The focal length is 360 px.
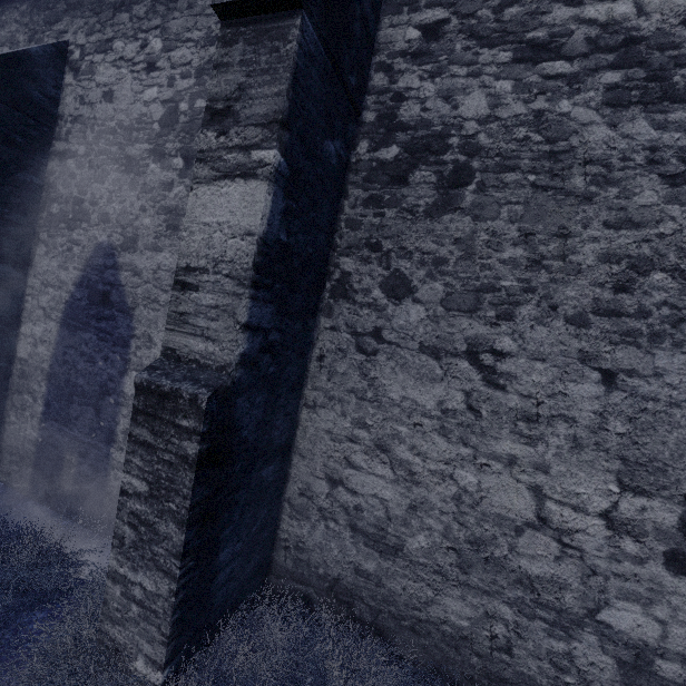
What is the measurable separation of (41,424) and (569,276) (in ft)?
19.8

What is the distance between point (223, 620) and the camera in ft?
9.07

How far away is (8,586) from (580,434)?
4786 millimetres

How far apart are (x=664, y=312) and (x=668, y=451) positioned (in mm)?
926

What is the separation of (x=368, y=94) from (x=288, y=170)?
56.9 inches

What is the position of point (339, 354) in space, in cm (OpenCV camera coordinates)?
(-3, 11, 319)

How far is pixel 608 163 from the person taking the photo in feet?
8.28

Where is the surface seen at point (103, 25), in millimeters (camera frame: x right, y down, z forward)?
(-3001, -3979, 4479)

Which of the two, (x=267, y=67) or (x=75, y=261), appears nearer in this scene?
(x=267, y=67)

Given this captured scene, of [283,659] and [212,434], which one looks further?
[283,659]

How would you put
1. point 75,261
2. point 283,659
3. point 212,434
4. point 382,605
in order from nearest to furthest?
1. point 212,434
2. point 283,659
3. point 382,605
4. point 75,261

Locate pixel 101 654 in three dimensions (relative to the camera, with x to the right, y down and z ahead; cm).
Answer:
(-150, 194, 225)

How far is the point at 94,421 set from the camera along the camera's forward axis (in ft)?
13.9

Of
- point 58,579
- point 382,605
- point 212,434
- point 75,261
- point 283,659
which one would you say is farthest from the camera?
point 75,261

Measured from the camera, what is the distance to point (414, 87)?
304 centimetres

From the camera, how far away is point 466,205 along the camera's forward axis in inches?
112

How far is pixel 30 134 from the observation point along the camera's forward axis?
14.9 ft

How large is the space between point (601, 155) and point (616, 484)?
233cm

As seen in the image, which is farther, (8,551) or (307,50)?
(8,551)

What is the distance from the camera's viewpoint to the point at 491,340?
9.02 ft

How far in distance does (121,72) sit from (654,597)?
712 centimetres

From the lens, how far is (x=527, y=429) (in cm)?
264

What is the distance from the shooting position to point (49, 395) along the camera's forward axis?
4543 millimetres
